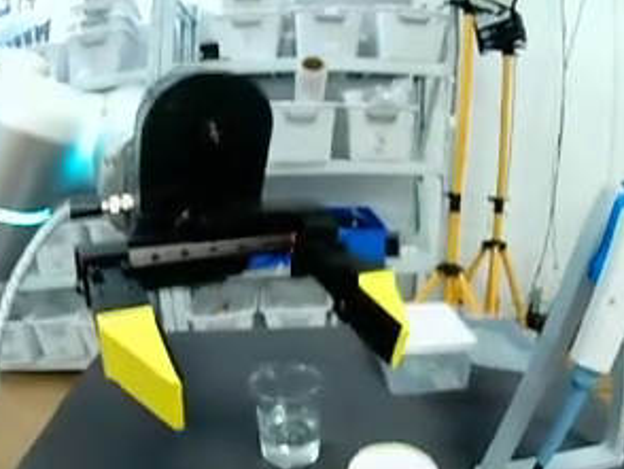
<question>how far between the surface at (563, 349) and the surface at (378, 370)
Answer in m.</question>
<answer>Approximately 0.300 m.</answer>
<question>how far away is the surface at (389, 183) from the camera in this shot
Answer in m.</question>
<answer>Approximately 2.337 m.</answer>
<question>If I'm looking through this camera, how far away is the surface at (378, 370) in m?</question>
<answer>Approximately 0.559 m.</answer>
<question>Where along the depth axis is the surface at (68, 346), counting from the camera in m?</question>
<answer>Approximately 1.873 m.</answer>
<question>Which is the more faraway one, the surface at (421, 20) or the surface at (563, 349)?</question>
<answer>The surface at (421, 20).</answer>
